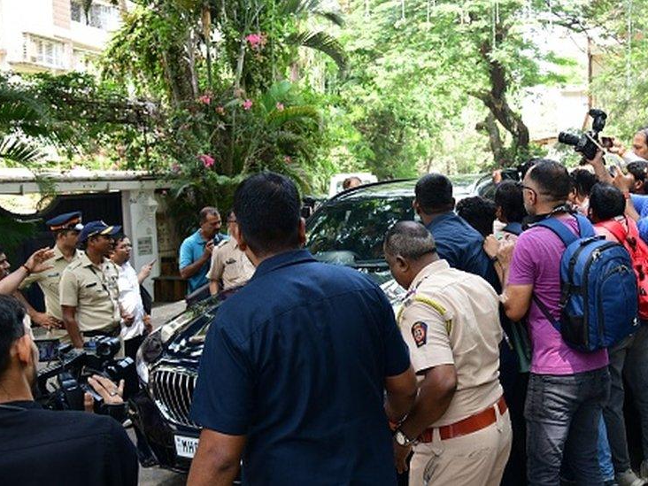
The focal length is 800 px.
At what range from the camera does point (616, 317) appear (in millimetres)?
3671

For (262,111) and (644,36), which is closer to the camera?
(262,111)

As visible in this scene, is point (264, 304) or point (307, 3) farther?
point (307, 3)

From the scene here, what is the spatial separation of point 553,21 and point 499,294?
19200 mm

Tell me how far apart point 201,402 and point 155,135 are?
40.1ft

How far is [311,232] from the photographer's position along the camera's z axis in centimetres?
662

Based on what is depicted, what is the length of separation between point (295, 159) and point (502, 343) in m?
11.4

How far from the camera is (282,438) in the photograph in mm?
2286

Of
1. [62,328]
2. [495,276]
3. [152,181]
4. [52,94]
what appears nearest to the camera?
[495,276]

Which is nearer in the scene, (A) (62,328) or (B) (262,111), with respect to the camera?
(A) (62,328)

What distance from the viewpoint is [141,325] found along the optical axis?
6.67 meters

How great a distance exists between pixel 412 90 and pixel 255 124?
27.3 feet

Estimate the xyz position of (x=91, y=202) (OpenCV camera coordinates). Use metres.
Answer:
(-3.76, -0.66, 13.16)

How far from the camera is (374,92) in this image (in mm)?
23255

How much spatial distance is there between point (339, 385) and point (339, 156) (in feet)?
81.9

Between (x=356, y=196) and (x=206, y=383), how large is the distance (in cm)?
473

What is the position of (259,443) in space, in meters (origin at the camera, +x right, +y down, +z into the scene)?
(-0.18, 0.58, 2.31)

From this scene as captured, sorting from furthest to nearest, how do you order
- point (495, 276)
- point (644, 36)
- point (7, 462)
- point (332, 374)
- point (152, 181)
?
point (644, 36) → point (152, 181) → point (495, 276) → point (332, 374) → point (7, 462)

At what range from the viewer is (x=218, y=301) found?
5.62 m

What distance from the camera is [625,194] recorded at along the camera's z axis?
4.99 m

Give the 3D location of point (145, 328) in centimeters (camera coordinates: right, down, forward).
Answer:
(-150, 72, 683)

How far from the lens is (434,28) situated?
20.9 meters

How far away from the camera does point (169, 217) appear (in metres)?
14.7
